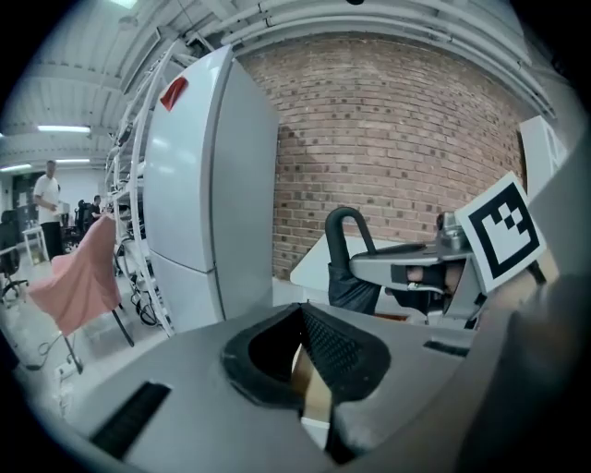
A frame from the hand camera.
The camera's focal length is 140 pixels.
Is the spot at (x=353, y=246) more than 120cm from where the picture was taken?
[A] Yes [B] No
[B]
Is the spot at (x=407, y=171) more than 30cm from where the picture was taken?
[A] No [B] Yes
[B]
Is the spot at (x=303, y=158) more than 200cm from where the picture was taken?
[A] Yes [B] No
[B]
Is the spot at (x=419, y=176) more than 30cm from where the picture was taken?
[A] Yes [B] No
[A]
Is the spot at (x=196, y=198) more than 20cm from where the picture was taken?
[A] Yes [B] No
[A]
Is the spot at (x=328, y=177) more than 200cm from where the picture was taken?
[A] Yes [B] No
[B]
